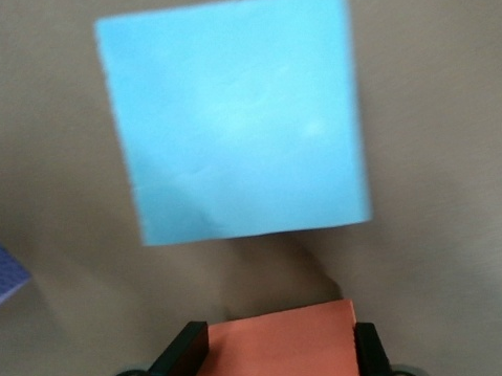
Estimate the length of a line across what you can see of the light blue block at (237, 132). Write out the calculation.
Real span ≈ 5.8 cm
Edge pixels: (219, 3), (252, 235)
Span in pixels = √((252 - 219)² + (235 - 3)²) = 234 px
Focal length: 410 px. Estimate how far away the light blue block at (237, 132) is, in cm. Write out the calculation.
Distance from the camera = focal length · real span / span in pixels = 410 · 5.8 / 234 = 10.2 cm
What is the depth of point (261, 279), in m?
0.18
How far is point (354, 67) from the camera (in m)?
0.15
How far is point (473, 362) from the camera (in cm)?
18.3
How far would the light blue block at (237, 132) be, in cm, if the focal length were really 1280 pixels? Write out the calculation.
Distance from the camera = focal length · real span / span in pixels = 1280 · 5.8 / 234 = 31.7 cm
